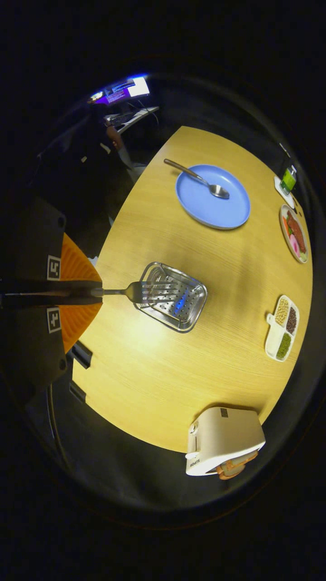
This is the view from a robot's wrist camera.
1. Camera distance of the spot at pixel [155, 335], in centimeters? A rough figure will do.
Roughly 29 centimeters.
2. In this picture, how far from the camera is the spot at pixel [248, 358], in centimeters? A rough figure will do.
Maybe 25 centimeters.
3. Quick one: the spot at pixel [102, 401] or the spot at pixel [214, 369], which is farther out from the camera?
I'd go with the spot at pixel [102, 401].
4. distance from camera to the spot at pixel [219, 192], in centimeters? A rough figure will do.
About 27 centimeters.
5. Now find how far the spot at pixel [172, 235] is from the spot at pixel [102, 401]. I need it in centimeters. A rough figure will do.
Estimated: 46 centimeters.
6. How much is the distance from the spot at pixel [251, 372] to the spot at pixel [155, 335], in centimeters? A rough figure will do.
About 28 centimeters apart.
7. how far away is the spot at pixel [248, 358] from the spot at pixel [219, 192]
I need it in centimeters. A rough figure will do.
Approximately 40 centimeters.
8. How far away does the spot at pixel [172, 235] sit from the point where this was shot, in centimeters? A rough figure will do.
Roughly 29 centimeters.
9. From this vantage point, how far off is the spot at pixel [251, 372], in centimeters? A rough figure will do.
Looks like 25 centimeters.
